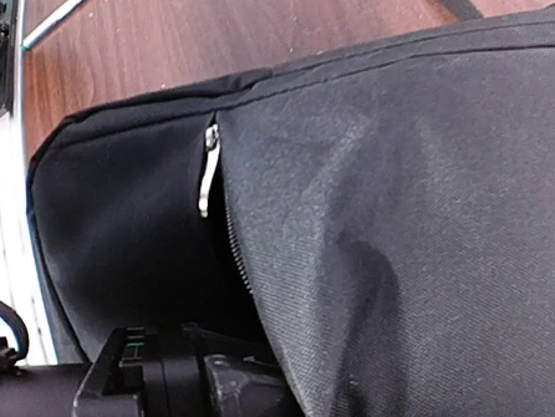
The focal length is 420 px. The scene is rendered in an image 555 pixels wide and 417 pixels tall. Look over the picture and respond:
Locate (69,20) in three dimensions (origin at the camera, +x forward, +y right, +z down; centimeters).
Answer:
(37.6, -22.1, -19.4)

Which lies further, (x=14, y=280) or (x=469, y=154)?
(x=14, y=280)

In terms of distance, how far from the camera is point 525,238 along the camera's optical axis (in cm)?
10.2

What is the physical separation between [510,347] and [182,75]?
0.972 ft

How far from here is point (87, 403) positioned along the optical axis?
0.068 m

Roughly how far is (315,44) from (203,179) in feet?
0.606

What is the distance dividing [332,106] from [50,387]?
0.119m

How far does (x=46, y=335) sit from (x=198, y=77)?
0.254 metres

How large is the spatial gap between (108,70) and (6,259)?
0.203 metres

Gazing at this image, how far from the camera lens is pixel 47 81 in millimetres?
369

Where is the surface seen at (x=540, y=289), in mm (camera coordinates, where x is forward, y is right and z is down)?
(98, 71, 22)

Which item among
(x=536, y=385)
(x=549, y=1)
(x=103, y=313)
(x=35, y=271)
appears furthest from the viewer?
(x=35, y=271)

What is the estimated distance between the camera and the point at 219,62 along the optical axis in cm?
30.9

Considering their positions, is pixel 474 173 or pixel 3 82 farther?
pixel 3 82

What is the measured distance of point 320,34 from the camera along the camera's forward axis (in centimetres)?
28.9

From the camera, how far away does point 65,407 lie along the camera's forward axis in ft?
0.297

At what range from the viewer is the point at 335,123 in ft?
0.423

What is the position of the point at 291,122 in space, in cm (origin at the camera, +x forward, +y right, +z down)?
(13.5, 0.4, -2.8)

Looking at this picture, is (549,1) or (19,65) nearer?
(549,1)

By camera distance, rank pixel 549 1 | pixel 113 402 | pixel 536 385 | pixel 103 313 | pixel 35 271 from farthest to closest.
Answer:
pixel 35 271
pixel 549 1
pixel 103 313
pixel 536 385
pixel 113 402

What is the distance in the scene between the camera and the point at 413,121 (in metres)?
0.121

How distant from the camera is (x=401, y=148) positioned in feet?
0.392

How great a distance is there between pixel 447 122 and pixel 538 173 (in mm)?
31
